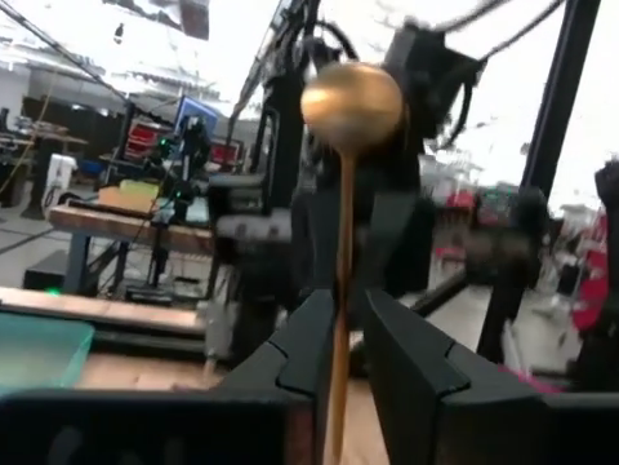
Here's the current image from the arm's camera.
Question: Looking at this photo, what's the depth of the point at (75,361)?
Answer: 36 cm

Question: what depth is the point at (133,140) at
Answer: 313 cm

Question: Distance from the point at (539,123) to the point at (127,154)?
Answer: 298 cm

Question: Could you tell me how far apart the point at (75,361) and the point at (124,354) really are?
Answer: 15 cm

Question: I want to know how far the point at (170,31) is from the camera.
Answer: 453 cm

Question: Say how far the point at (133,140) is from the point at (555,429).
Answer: 344 cm

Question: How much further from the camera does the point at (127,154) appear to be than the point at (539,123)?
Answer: 245 cm

